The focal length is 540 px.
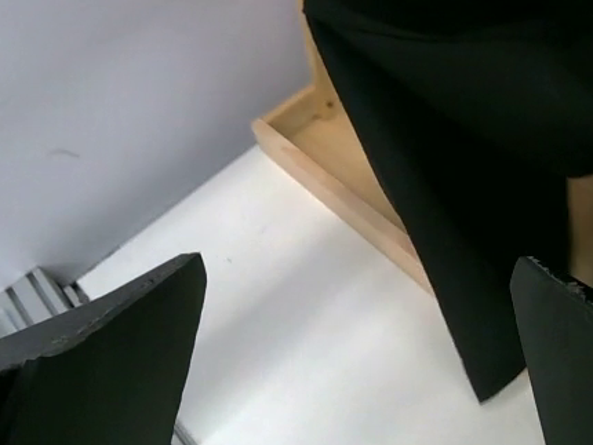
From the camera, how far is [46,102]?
24.35 inches

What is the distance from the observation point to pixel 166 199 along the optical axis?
0.773 meters

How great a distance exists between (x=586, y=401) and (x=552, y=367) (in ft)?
0.060

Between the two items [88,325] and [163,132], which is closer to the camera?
[88,325]

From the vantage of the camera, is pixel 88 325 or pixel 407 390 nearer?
pixel 88 325

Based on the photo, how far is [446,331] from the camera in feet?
1.891

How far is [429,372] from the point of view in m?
0.552

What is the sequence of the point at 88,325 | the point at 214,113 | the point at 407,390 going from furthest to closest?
the point at 214,113
the point at 407,390
the point at 88,325

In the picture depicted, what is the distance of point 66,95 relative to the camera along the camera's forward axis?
62.8 centimetres

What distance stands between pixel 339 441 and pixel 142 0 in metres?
0.528

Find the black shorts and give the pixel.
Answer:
[502, 97]

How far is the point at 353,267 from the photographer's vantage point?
26.09 inches

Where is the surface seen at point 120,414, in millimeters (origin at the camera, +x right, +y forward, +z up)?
(-34, 104, -37)

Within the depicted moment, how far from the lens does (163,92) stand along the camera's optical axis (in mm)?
699

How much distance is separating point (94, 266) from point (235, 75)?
32.3 centimetres

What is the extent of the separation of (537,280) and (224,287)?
1.926ft

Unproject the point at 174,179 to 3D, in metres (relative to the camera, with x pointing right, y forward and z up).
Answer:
(-0.167, 0.767, 0.058)

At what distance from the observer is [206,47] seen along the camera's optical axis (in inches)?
27.80
